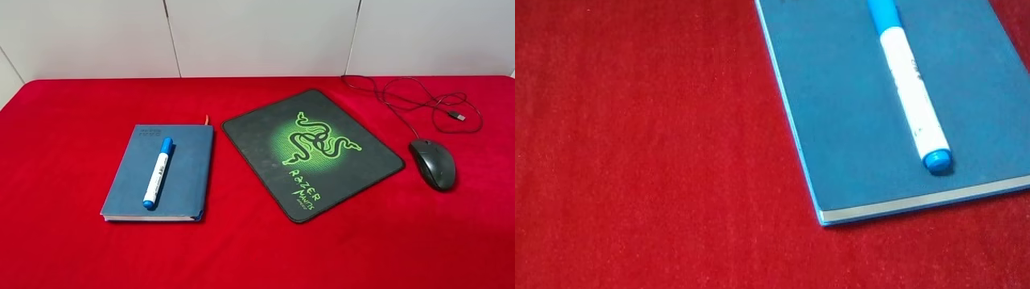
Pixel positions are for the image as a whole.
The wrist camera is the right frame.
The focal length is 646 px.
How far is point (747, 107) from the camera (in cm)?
43.5
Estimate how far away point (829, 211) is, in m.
0.380
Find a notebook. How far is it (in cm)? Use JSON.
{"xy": [843, 100], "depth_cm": 41.3}
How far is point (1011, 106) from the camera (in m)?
0.403
